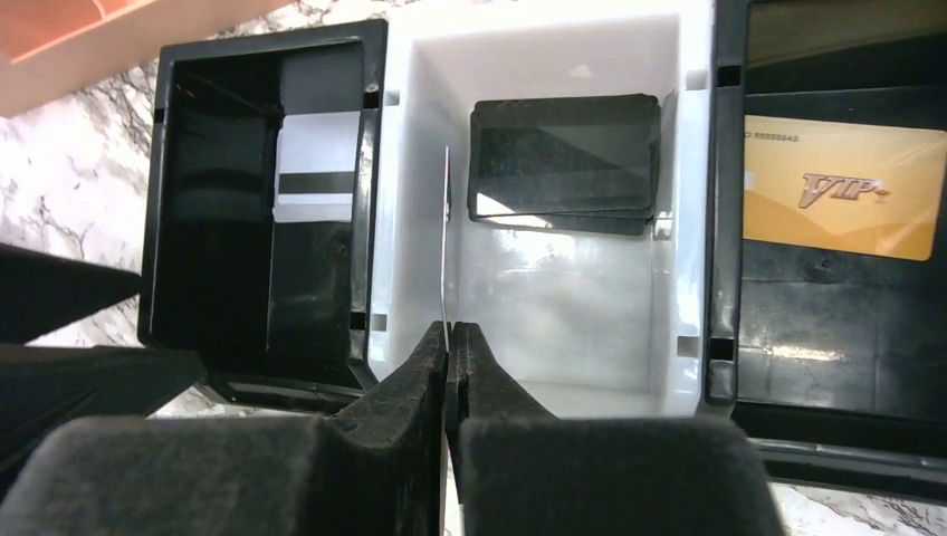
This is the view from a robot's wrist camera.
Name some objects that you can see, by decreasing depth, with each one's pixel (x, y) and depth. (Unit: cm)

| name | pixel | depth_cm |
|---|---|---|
| black plastic bin | [264, 173] | 28.6 |
| white plastic bin | [590, 325] | 24.0 |
| black plastic bin | [842, 356] | 20.8 |
| gold VIP card | [858, 189] | 20.8 |

